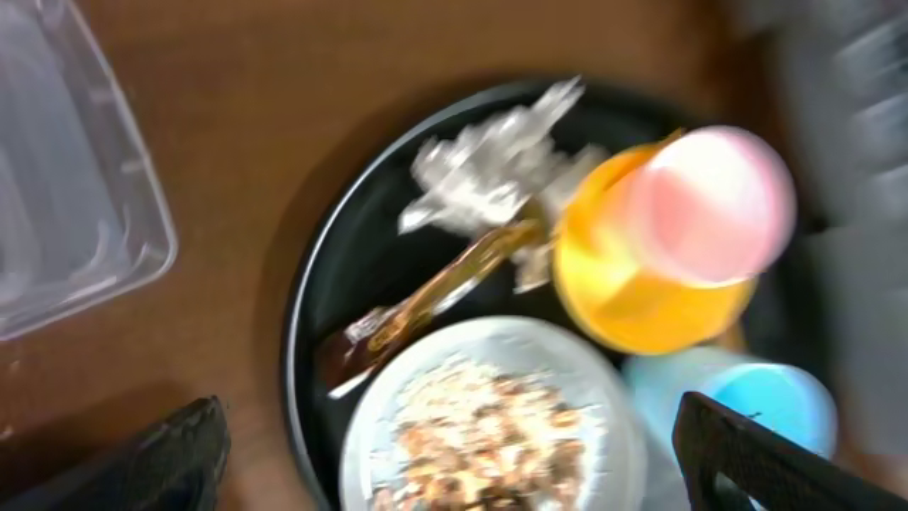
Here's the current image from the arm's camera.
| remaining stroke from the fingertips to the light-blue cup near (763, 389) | 12.2 cm |
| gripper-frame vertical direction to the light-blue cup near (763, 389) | down |
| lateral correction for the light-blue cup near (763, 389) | right |
